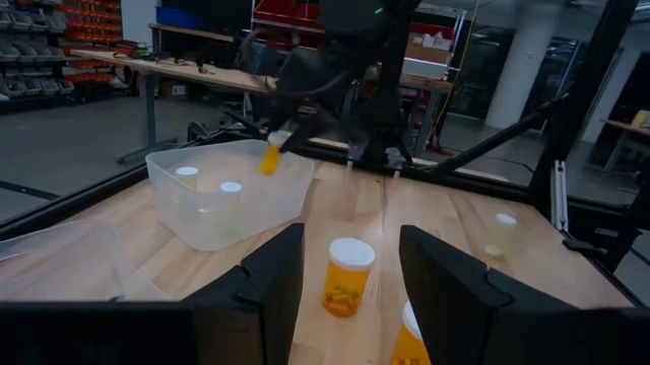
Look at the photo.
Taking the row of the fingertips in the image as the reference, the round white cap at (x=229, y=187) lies above it.
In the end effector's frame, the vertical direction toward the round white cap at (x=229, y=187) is down.
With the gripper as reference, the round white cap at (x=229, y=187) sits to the left.
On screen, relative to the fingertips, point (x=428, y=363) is lower.
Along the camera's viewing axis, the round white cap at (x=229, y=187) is 41.2 centimetres out.
